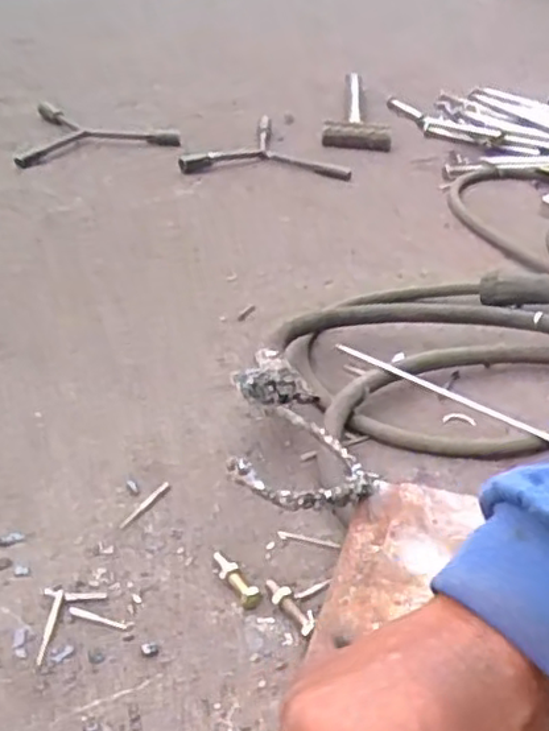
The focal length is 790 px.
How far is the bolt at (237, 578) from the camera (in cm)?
46.2
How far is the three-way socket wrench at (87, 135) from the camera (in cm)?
107.8
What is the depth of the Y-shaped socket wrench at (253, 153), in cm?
107.6
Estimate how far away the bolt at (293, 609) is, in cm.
44.6
